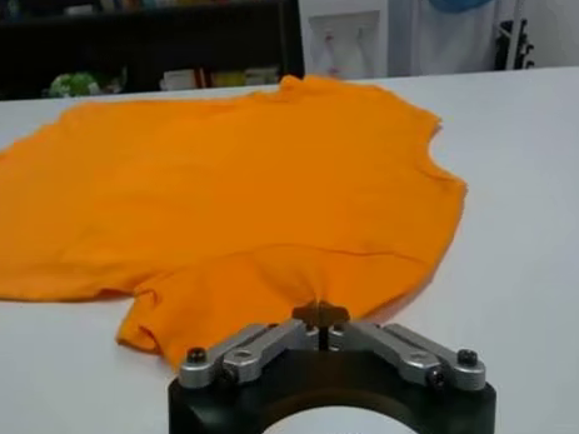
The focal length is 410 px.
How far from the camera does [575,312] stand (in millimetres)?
228

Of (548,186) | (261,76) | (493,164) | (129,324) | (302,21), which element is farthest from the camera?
(261,76)

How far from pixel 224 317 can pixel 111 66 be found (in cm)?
202.3

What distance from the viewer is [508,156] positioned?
383 millimetres

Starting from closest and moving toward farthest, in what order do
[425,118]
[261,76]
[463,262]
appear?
1. [463,262]
2. [425,118]
3. [261,76]

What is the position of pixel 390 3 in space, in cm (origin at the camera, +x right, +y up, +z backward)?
(41.3, 87.1, -164.6)

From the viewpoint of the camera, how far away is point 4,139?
23.07 inches

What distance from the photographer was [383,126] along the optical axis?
0.46m

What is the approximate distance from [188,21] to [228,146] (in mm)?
1560

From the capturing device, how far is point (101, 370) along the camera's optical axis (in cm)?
22.8

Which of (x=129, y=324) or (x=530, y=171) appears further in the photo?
(x=530, y=171)

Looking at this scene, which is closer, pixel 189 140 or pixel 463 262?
pixel 463 262

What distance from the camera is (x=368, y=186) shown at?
361mm

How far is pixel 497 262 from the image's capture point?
26.9cm

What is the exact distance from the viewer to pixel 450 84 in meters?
0.57

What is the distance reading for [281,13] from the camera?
1.47m

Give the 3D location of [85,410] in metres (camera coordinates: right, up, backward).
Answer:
(-0.103, -0.098, -0.208)

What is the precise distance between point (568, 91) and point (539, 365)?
17.30 inches

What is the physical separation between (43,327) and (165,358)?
0.10m

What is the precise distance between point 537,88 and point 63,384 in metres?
0.60

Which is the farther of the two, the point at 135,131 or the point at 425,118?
the point at 135,131

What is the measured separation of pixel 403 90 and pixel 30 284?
1.650ft

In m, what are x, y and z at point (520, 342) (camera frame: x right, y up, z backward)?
(0.124, -0.067, -0.216)
